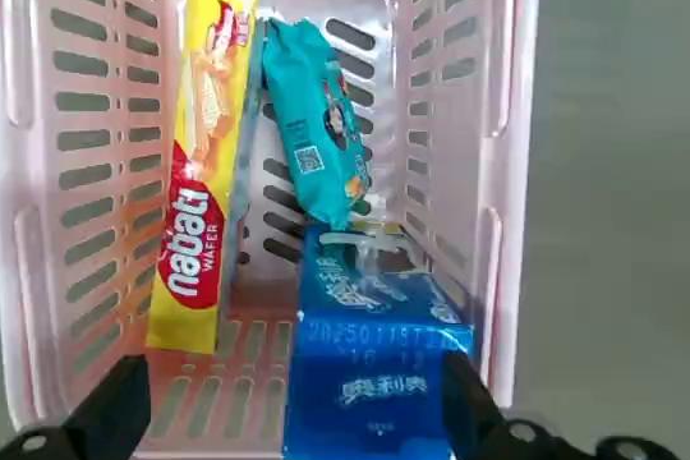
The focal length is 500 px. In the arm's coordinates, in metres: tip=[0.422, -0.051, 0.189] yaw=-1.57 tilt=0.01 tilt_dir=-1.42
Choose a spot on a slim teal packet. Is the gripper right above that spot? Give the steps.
Slim teal packet: pixel (314, 123)
Where the gripper would land: (300, 344)
Error right in the image ≈ 0.005 m
Error up in the image ≈ 0.073 m
Image right, in the arm's axes = (cos(yaw), sin(yaw)) = (cos(-1.57), sin(-1.57)) = (0.001, -1.000)
Image up, in the arm's axes = (-sin(yaw), cos(yaw)) = (1.000, 0.001)
Move = error right × image right + error up × image up = 0.005 × (0.001, -1.000) + 0.073 × (1.000, 0.001) = (0.073, -0.005) m
Target = tip + move = (0.422, -0.051) + (0.073, -0.005) = (0.495, -0.056) m
Distance to move = √(0.073² + (-0.005)²) = 0.073 m
Lined up (within 0.02 m)? 0.073 ≥ 0.02, so no
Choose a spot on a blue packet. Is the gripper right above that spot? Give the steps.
Blue packet: pixel (376, 364)
Where the gripper would land: (300, 344)
Error right in the image ≈ 0.025 m
Error up in the image ≈ -0.007 m
Image right, in the arm's axes = (cos(yaw), sin(yaw)) = (cos(-1.57), sin(-1.57)) = (0.001, -1.000)
Image up, in the arm's axes = (-sin(yaw), cos(yaw)) = (1.000, 0.001)
Move = error right × image right + error up × image up = 0.025 × (0.001, -1.000) + (-0.007) × (1.000, 0.001) = (-0.007, -0.025) m
Target = tip + move = (0.422, -0.051) + (-0.007, -0.025) = (0.415, -0.076) m
Distance to move = √((-0.007)² + (-0.025)²) = 0.026 m
Lined up (within 0.02 m)? 0.026 ≥ 0.02, so no
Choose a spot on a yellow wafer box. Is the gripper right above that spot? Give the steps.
Yellow wafer box: pixel (203, 206)
Where the gripper would land: (300, 344)
Error right in the image ≈ -0.049 m
Error up in the image ≈ 0.034 m
Image right, in the arm's axes = (cos(yaw), sin(yaw)) = (cos(-1.57), sin(-1.57)) = (0.001, -1.000)
Image up, in the arm's axes = (-sin(yaw), cos(yaw)) = (1.000, 0.001)
Move = error right × image right + error up × image up = -0.049 × (0.001, -1.000) + 0.034 × (1.000, 0.001) = (0.034, 0.049) m
Target = tip + move = (0.422, -0.051) + (0.034, 0.049) = (0.456, -0.002) m
Distance to move = √(0.034² + 0.049²) = 0.060 m
Lined up (within 0.02 m)? 0.060 ≥ 0.02, so no
